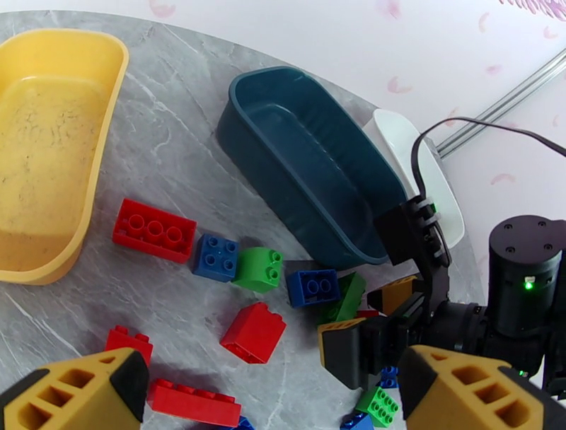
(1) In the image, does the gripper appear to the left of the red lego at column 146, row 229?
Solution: no
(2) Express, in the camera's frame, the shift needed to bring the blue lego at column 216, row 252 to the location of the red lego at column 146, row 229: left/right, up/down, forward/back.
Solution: left 53 mm, up 19 mm, back 25 mm
